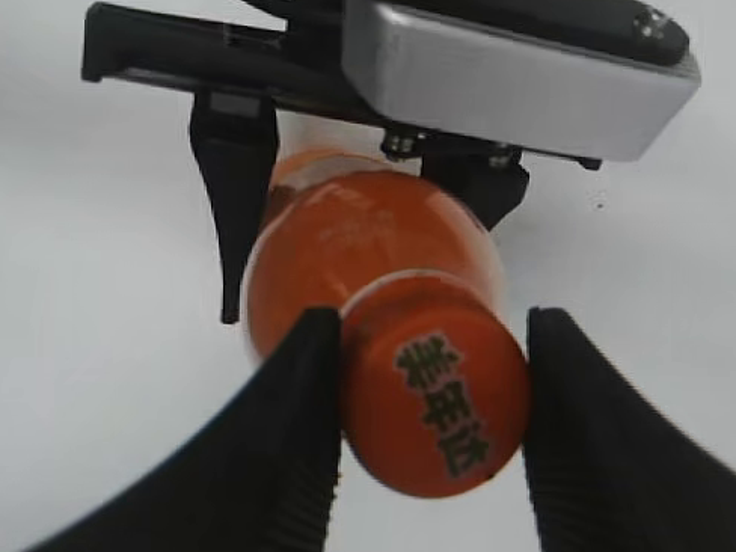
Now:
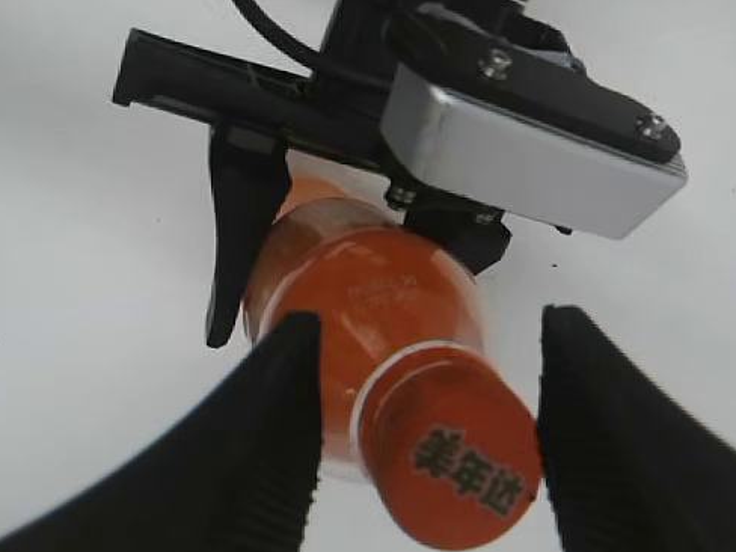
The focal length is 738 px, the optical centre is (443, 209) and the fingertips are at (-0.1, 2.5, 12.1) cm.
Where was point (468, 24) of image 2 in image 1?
out of view
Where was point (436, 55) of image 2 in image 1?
out of view
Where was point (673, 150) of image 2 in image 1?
[679, 47]
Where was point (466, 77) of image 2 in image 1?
out of view
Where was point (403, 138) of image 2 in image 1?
[363, 70]
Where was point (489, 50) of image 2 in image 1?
out of view
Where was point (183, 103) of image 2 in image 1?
[159, 73]
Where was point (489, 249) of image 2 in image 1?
[506, 194]
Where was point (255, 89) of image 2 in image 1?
[227, 48]
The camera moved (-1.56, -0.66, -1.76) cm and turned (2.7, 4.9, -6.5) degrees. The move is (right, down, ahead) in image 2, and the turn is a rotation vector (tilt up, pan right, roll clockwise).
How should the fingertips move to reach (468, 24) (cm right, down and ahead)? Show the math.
Match in image 1: out of view, so can't triangulate
Depth by eye ≈ 16.5 cm
Right of the camera = (x - centre x) · depth / focal length = (468 - 443) · 16.5 / 738 = 0.6 cm
Down from the camera = (y - centre y) · depth / focal length = (24 - 209) · 16.5 / 738 = -4.1 cm
Offset = (right, down, depth) - fingertips = (0.6, -4.1, 16.5) - (-0.1, 2.5, 12.1) = (0.7, -6.6, 4.4) cm
Would the fingertips close on that exact spot? no
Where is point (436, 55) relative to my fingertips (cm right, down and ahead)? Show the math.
Match in image 1: out of view, so can't triangulate
Depth by eye ≈ 14.7 cm
Right of the camera = (x - centre x) · depth / focal length = (436 - 443) · 14.7 / 738 = -0.1 cm
Down from the camera = (y - centre y) · depth / focal length = (55 - 209) · 14.7 / 738 = -3.1 cm
Offset = (right, down, depth) - fingertips = (-0.1, -3.1, 14.7) - (-0.1, 2.5, 12.1) = (0.0, -5.6, 2.6) cm
Would the fingertips close on that exact spot? no
